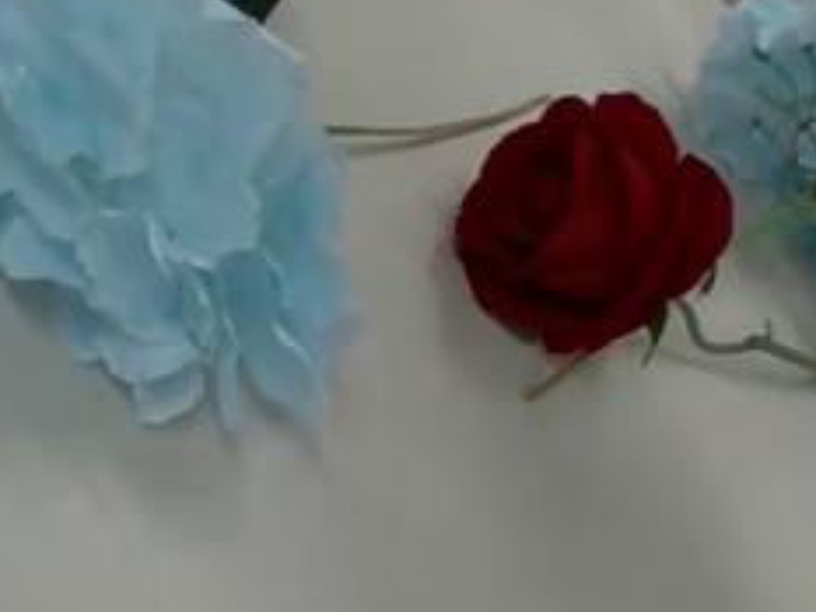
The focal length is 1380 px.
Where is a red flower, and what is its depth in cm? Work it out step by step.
Pixel: (586, 211)
Edge pixels: (492, 316), (675, 142)
Size in the image = √((675 − 492)² + (316 − 142)²) = 253 px
Physical size ≈ 8.6 cm
Depth = focal length × physical size ÷ size in the image = 1380 × 8.6 ÷ 253 = 46.9 cm
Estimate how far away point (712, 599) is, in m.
0.469
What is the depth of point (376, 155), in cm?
48.2
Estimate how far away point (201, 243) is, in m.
0.329
